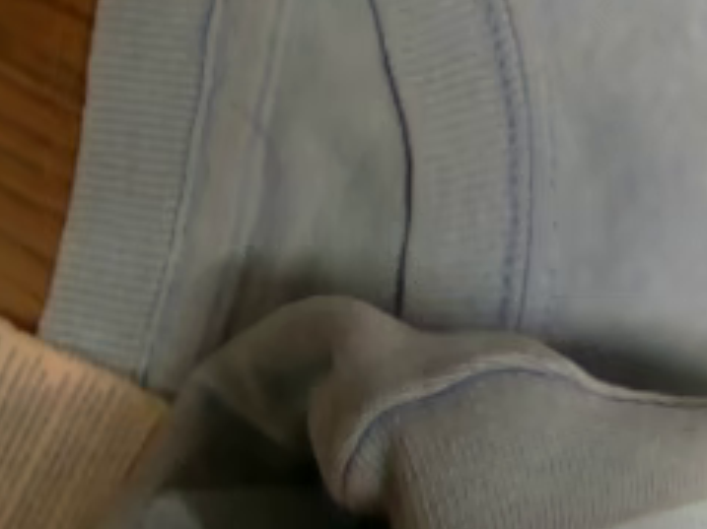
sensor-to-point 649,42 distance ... 134 mm
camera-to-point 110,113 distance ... 128 mm
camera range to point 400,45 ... 131 mm
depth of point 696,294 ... 139 mm
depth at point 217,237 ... 132 mm
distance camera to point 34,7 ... 126 mm
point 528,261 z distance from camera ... 136 mm
